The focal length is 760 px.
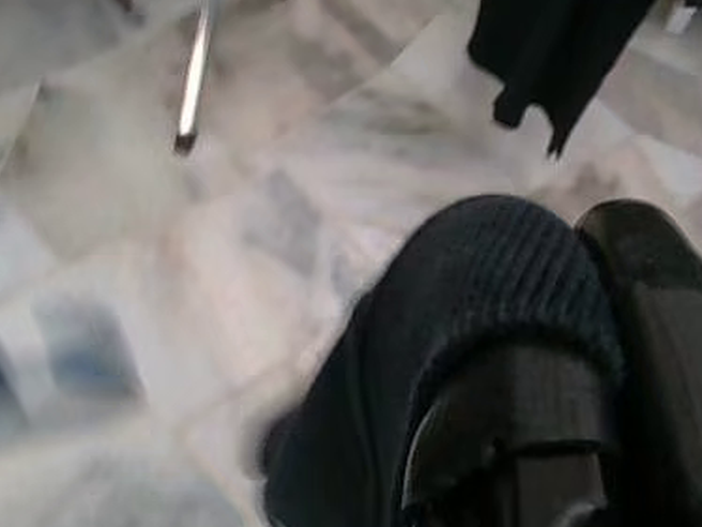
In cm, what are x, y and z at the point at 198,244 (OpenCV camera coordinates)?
(-20.1, -2.4, 105.0)

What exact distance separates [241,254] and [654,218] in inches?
38.87

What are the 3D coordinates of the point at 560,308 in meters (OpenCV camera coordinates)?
(0.018, 0.004, 0.063)

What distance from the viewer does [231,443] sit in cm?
90.0

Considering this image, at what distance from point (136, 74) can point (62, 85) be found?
4.14 inches

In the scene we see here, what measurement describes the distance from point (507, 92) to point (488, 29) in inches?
5.17

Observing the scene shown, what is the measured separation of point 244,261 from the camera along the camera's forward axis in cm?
104.5

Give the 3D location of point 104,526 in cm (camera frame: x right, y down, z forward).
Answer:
(-25.8, 27.9, 83.5)

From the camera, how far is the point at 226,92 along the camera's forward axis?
1225 mm

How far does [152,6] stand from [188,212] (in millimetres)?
444

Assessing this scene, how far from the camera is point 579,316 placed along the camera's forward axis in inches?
2.49

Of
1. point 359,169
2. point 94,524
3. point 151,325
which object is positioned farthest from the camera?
point 359,169

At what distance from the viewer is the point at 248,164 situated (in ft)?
3.762

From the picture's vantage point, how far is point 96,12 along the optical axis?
50.71 inches

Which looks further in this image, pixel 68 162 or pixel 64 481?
pixel 68 162

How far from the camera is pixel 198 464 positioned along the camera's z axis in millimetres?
882

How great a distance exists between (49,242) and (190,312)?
0.202 metres

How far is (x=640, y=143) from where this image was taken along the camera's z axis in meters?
1.309

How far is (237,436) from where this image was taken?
905mm

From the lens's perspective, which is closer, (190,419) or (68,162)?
(190,419)

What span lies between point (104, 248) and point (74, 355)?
15.5 cm

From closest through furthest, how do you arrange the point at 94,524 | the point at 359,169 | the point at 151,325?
the point at 94,524 → the point at 151,325 → the point at 359,169

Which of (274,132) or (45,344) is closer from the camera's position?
(45,344)
